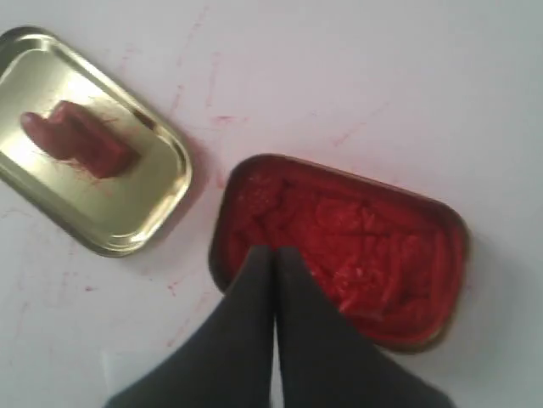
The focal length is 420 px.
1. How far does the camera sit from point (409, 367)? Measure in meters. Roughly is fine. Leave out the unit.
0.24
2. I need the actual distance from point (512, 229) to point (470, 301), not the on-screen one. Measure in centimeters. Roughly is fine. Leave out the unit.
5
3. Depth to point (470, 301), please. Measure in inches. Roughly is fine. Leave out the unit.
9
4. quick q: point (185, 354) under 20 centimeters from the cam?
yes
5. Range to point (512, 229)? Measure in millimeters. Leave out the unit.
237
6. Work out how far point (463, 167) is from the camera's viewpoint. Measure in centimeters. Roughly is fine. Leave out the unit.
24
